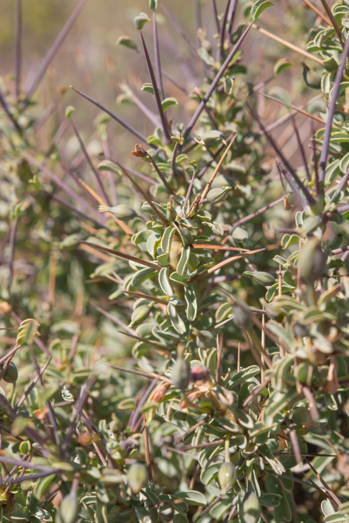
Is the green seed pod located at (312, 260) more in the foreground than the green leaf located at (190, 303)?
Answer:
Yep.
Which object lies further away from the lens, the spot at (283, 378) or the spot at (0, 416)?
Answer:
The spot at (0, 416).
Estimate how far the green leaf located at (190, 303) lies from the green seed pod located at (312, 260) in the physical scene. Use centimetres. A rough figure will do.
Answer:
4 centimetres.
How far off is the spot at (283, 378) from the purple stem located at (216, 81), in centimetres? A rough figure will do.
Answer:
8 centimetres.
the depth at the purple stem located at (216, 81), in centimetres? A rough figure will do.
Answer:
15 centimetres.
Estimate the distance that separates the spot at (242, 377) and the spot at (0, 416). Use centimetres. A rough figure will do.
Answer:
6 centimetres.
What distance is the spot at (242, 377) from the camera at, in centimetres? A rough figure will do.
Answer:
14 centimetres.
